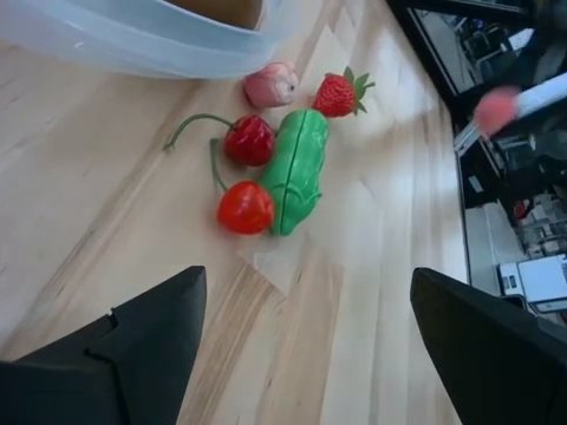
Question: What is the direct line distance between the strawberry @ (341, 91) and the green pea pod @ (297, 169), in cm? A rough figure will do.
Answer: I get 11 cm.

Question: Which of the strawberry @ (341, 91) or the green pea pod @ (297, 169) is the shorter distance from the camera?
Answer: That's the green pea pod.

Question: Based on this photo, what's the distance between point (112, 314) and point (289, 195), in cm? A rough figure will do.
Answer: Somewhere around 13 cm.

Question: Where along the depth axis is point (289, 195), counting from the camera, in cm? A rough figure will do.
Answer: Depth: 20 cm.

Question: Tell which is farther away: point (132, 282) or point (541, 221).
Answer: I'd go with point (541, 221).

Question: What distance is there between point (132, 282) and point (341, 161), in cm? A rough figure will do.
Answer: Around 21 cm, point to point.

